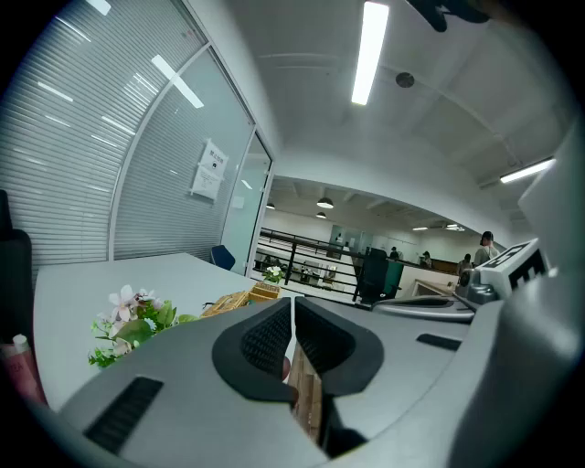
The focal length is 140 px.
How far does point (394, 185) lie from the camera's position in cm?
225.8

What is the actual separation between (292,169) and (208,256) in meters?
2.18

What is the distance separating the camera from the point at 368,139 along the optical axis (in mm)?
2336

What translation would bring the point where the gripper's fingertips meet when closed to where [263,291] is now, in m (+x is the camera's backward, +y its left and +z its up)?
(-0.491, 0.136, -0.222)

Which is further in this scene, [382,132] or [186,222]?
[382,132]

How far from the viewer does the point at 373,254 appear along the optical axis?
85.97 inches

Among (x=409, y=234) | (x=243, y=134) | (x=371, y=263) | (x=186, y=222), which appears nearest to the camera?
(x=186, y=222)

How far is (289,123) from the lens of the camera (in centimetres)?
257.5

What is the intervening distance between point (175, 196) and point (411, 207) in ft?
11.79

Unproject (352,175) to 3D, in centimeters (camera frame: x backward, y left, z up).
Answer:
(-242.5, -116.9, 108.9)

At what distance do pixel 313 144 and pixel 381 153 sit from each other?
1.41 meters

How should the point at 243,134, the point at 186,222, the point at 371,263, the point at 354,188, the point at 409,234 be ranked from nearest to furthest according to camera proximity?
1. the point at 186,222
2. the point at 243,134
3. the point at 371,263
4. the point at 354,188
5. the point at 409,234

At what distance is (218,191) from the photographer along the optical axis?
1.29m

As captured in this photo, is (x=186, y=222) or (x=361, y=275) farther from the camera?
(x=361, y=275)

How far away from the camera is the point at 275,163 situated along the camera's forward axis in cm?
258.5

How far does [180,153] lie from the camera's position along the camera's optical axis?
75.3 centimetres

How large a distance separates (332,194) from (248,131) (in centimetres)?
367.9

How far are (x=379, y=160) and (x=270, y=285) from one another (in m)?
3.02

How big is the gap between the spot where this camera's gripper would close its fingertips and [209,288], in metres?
0.70

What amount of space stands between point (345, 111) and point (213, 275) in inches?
142.08

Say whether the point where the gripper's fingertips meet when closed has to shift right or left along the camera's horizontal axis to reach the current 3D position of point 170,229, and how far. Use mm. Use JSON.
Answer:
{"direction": "left", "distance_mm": 906}

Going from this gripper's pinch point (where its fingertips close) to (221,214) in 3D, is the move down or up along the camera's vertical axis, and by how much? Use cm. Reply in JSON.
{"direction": "up", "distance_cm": 24.3}

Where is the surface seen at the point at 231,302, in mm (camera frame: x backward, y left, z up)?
(-441, 214, -253)

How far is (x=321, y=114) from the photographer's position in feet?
8.04

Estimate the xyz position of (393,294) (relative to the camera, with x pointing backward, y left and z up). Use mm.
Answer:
(-1995, -1803, -1122)

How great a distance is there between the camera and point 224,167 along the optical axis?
125.5 cm

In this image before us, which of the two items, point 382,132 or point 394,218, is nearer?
point 382,132
